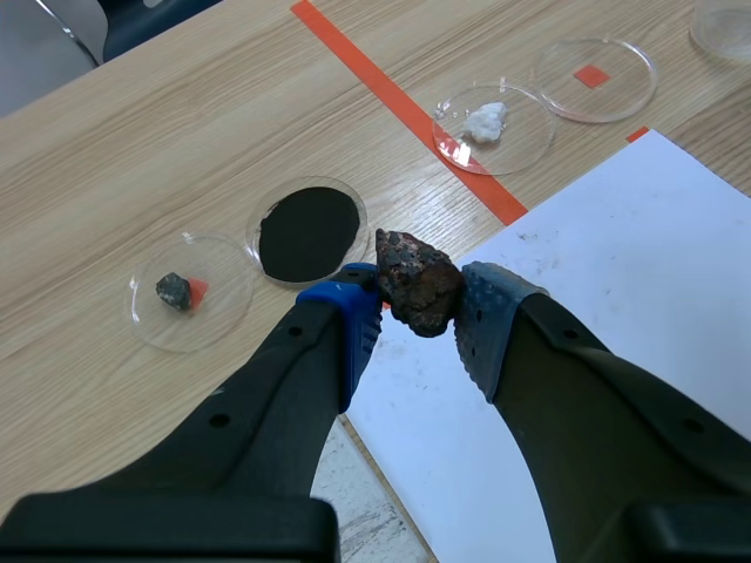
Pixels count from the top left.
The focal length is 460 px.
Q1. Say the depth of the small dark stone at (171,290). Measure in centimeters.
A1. I'd say 30.4 centimeters.

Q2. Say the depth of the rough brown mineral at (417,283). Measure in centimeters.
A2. I'd say 13.9 centimeters.

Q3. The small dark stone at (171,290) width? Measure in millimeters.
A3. 22 millimeters

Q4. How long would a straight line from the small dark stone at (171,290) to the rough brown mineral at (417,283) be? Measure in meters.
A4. approx 0.222 meters

